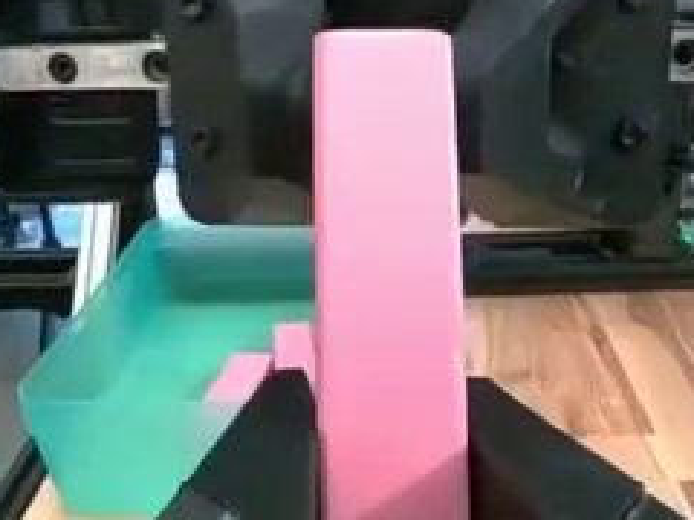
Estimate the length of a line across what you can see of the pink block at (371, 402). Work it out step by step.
Physical span ≈ 1.4 cm
Endpoints: (317, 404), (465, 399)
Span in pixels = √((465 − 317)² + (404 − 399)²) = 148 px
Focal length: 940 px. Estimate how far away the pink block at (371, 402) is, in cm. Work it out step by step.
Depth = focal length × physical span / span in pixels = 940 × 1.4 / 148 = 8.9 cm
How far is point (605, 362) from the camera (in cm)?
56.1
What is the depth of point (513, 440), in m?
0.09
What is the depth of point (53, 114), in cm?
20.1
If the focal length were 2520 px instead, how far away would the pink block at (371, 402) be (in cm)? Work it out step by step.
Depth = focal length × physical span / span in pixels = 2520 × 1.4 / 148 = 23.8 cm
